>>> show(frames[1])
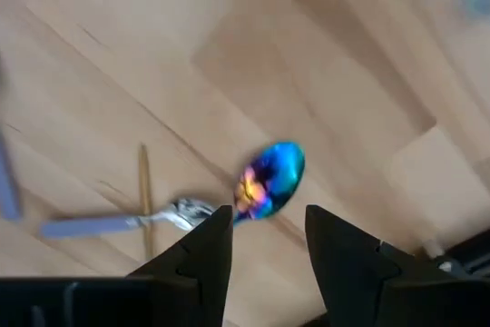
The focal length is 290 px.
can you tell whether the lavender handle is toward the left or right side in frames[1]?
left
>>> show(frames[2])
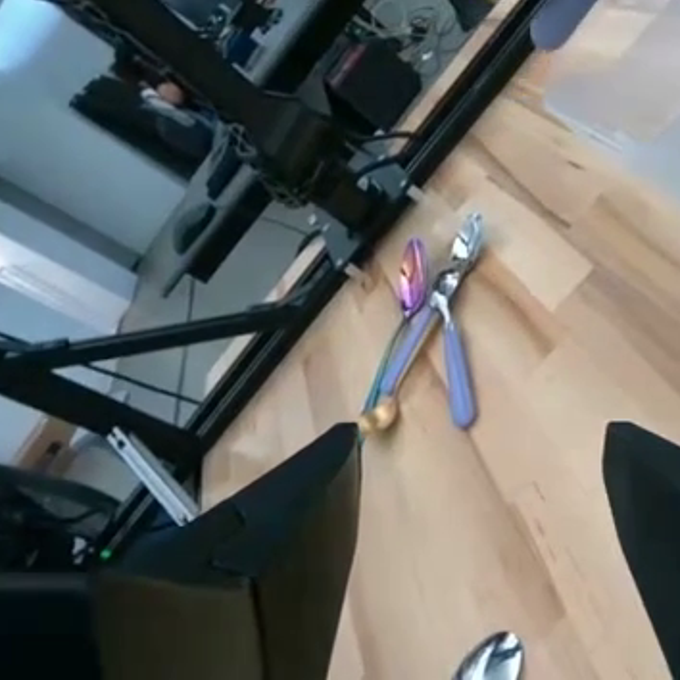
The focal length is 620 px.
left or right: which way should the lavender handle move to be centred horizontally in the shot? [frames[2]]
left
